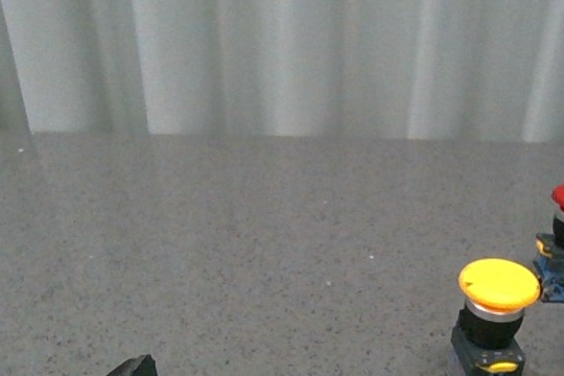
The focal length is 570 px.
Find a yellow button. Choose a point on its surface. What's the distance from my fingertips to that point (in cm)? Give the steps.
Where the fingertips would meet: at (378, 369), depth ≈ 10.2 cm
Yellow button: at (501, 284), depth ≈ 27.0 cm
Forward = object depth - fingertip depth = 27.0 - 10.2 = 16.8 cm
Right of the fingertips ≈ 7.4 cm
Down from the fingertips ≈ -0.5 cm
Distance = √(forward² + right² + down²) = √(16.8² + 7.4² + (-0.5)²) = 18.4 cm
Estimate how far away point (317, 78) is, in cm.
66.4
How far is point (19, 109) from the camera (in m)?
0.712
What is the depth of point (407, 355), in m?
0.338
